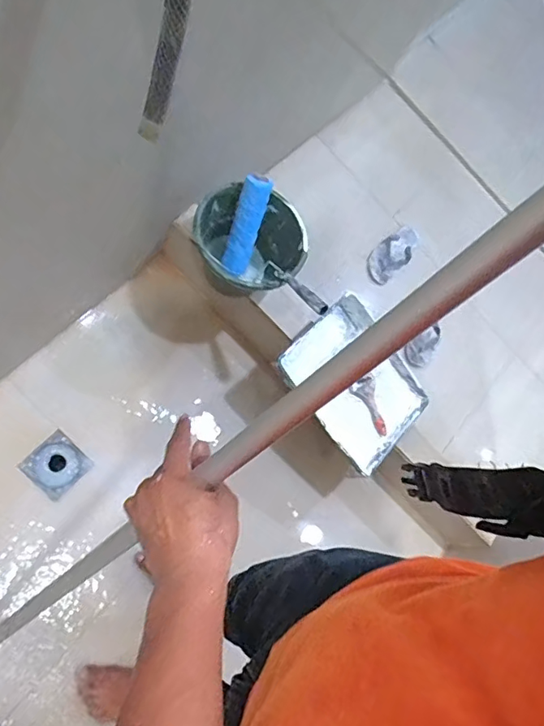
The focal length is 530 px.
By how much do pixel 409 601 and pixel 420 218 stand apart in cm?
152.2

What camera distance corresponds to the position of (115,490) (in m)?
1.21

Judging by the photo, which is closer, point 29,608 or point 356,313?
point 29,608

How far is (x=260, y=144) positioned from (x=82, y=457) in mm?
1033

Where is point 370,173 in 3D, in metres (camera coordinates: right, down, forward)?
(0.309, -0.593, 1.644)

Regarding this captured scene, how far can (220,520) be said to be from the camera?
429mm

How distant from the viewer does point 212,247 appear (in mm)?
1169

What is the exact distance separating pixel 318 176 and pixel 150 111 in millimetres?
1247

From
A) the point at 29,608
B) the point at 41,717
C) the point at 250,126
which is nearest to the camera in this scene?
the point at 29,608

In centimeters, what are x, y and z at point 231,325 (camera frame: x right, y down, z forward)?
(-10.6, -10.0, 139.0)

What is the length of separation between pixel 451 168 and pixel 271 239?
0.84 metres

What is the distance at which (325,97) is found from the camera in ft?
5.03

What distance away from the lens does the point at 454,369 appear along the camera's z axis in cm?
174.6

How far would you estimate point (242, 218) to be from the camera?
1153 mm

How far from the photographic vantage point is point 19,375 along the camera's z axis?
3.829 feet

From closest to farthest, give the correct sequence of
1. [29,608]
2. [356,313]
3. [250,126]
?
[29,608], [356,313], [250,126]

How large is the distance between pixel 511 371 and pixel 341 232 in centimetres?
74.8

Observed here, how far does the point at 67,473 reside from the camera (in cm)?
118.4

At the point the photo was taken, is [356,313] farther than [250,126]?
No

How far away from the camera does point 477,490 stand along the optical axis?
36.8cm

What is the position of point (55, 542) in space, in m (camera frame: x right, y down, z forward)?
(-0.467, 0.387, 1.135)

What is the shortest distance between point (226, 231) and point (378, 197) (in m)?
0.70
